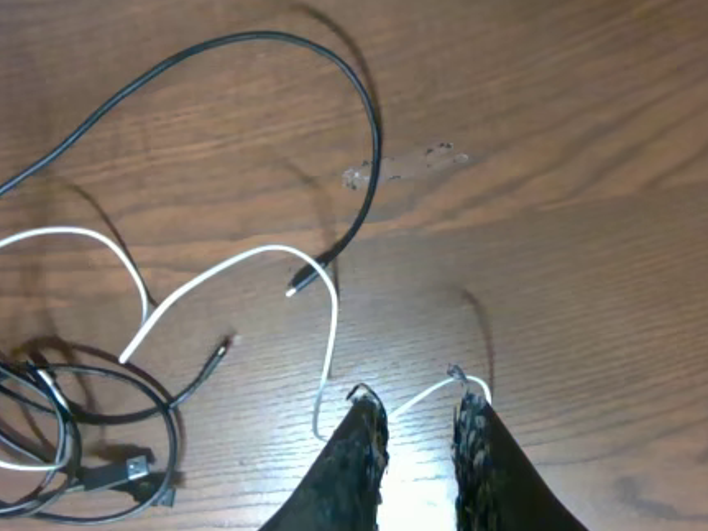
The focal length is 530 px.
Q1. Depth of the spot at (644, 55) from the viewer in cm? Leave out the unit.
A1. 31.1

Q2. distance camera the spot at (237, 401)
In cm, please. Leave out the unit.
A2. 37.3

Q3. What is the distance between the spot at (644, 55) and the spot at (352, 38), measured point to point in cm? Leave out the unit.
A3. 18.4

Q4. quick check: the spot at (89, 489) or the spot at (457, 240) closer to cam?
A4. spot at (457, 240)

Q5. Depth reading at the spot at (352, 38) in cm? Leave out the unit.
A5. 34.2

Q6. What's the distance from my viewpoint to the spot at (445, 117) in cm? Leave out the unit.
A6. 33.5

Q7. Work out how far the spot at (470, 306) is from the camera's viewpoint. In cm, please. Leave out the unit.
A7. 34.1

